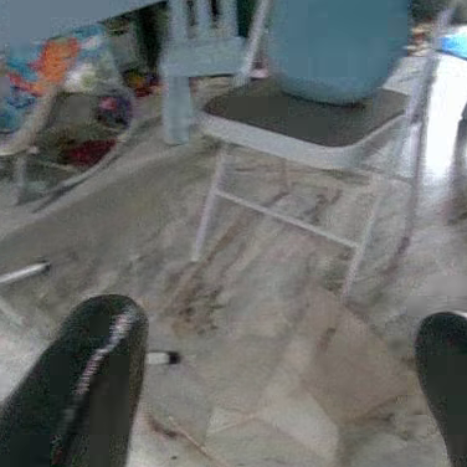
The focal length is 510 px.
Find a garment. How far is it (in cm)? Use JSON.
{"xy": [335, 50], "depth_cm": 92.8}
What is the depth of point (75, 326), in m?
0.084
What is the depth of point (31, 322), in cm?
110.4
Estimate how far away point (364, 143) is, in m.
0.870
